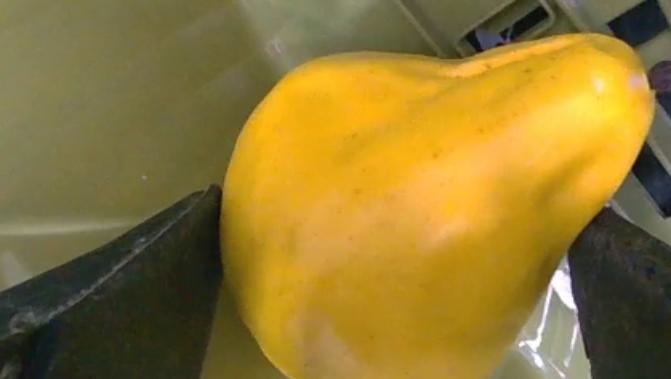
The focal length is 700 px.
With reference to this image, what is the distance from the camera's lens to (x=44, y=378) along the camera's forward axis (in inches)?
3.16

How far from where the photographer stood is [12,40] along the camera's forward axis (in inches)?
5.31

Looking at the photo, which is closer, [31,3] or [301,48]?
[31,3]

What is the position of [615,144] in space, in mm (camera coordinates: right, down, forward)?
(46, -7, 110)

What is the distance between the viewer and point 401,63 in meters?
0.13

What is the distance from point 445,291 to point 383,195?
20 mm

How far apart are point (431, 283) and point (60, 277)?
0.184ft

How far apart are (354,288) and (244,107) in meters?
0.07

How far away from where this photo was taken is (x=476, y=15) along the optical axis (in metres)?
0.15

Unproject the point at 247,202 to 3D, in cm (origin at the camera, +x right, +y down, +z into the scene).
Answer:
(-1.6, 0.2, 13.0)

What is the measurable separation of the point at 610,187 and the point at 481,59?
3.2 centimetres

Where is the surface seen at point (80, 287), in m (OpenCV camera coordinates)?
(-0.033, 0.013, 0.097)

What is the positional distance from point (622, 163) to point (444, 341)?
0.04m

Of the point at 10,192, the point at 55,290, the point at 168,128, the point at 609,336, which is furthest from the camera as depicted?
the point at 168,128

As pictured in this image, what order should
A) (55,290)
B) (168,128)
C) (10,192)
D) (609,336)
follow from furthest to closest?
1. (168,128)
2. (10,192)
3. (609,336)
4. (55,290)

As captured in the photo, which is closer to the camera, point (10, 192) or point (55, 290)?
point (55, 290)

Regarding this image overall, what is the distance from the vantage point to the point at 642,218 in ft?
0.53

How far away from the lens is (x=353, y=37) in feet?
0.56

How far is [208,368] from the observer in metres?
0.16

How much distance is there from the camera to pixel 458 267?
0.12 m

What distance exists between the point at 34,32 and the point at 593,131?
10.6 centimetres

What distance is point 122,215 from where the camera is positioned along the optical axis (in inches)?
6.11
